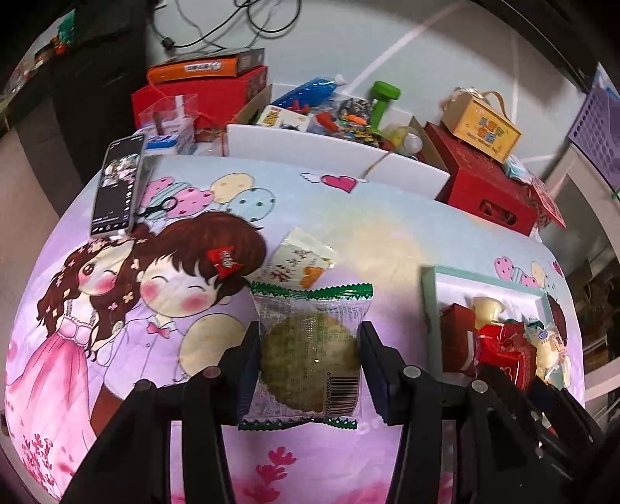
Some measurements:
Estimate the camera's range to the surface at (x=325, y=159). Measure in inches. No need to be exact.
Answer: 15 in
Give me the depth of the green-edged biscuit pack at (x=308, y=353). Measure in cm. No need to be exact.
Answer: 11 cm
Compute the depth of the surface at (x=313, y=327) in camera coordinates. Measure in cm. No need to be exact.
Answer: 11 cm
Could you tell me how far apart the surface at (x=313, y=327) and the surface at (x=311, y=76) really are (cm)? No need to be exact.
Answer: 66 cm
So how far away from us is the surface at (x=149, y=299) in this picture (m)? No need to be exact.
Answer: 0.20 m
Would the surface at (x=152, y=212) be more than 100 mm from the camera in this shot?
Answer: yep
